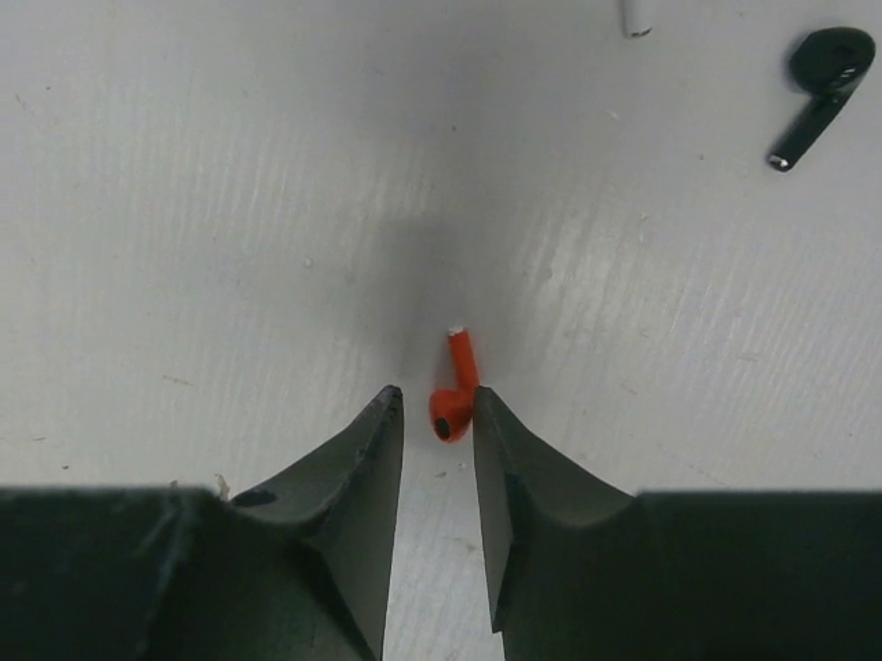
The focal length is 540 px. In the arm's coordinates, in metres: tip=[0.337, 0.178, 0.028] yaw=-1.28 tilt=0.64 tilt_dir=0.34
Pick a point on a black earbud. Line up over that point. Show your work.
Black earbud: at (831, 62)
Going straight down, the gripper lands at: (439, 386)
Error right in the image ≈ 0.095 m
Error up in the image ≈ 0.085 m
Image right, in the arm's axes = (cos(yaw), sin(yaw)) = (cos(-1.28), sin(-1.28)) = (0.287, -0.958)
Image up, in the arm's axes = (-sin(yaw), cos(yaw)) = (0.958, 0.287)
Move = error right × image right + error up × image up = 0.095 × (0.287, -0.958) + 0.085 × (0.958, 0.287) = (0.109, -0.067) m
Target = tip + move = (0.337, 0.178) + (0.109, -0.067) = (0.446, 0.111) m
Length of the move = √(0.109² + (-0.067)²) = 0.128 m
Already lined up (within 0.02 m)? 0.128 ≥ 0.02, so no
